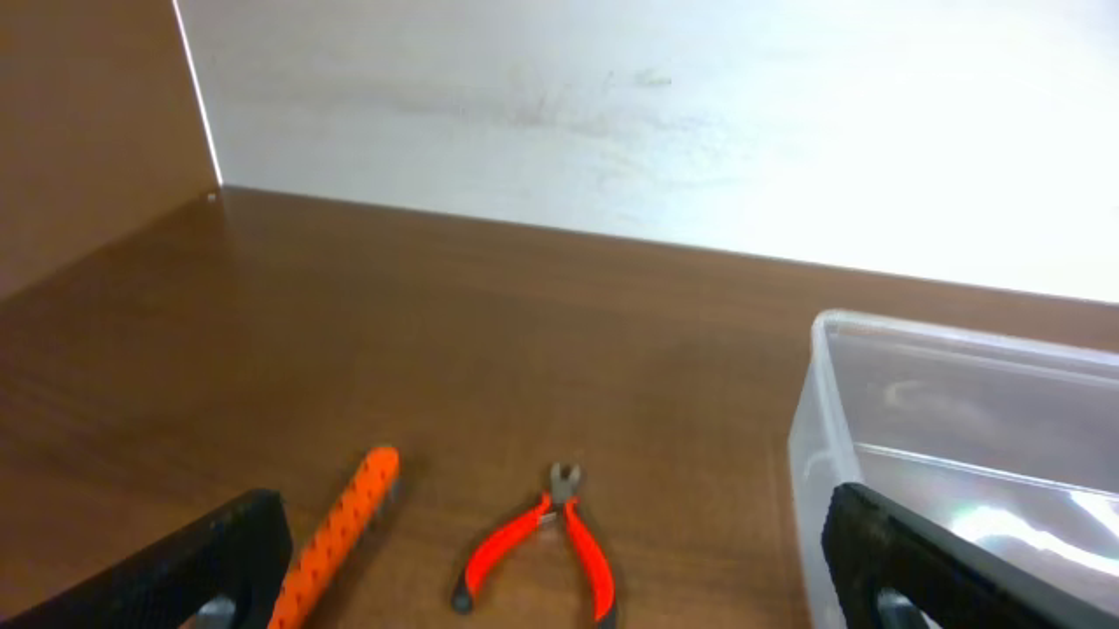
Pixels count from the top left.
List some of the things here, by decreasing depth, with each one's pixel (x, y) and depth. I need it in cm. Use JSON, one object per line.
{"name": "clear plastic bin", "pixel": [1009, 446], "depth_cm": 37.3}
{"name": "red pliers", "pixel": [562, 497], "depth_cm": 34.1}
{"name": "orange handle tool", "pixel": [306, 580], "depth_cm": 28.0}

